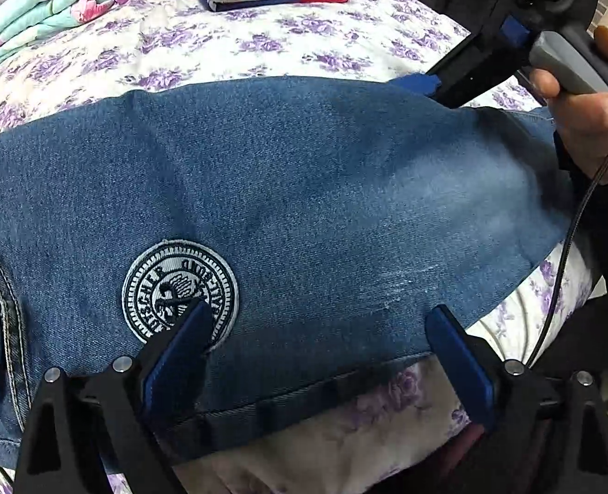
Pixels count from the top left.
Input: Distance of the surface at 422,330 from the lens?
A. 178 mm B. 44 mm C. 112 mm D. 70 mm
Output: C
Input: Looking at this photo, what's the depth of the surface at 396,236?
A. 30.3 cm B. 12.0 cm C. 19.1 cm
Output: B
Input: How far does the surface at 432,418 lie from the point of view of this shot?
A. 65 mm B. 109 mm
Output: B
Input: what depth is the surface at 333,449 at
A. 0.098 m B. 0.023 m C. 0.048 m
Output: A
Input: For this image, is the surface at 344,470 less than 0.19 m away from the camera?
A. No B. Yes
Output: B
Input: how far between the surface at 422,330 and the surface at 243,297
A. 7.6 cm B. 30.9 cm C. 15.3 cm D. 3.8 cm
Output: A
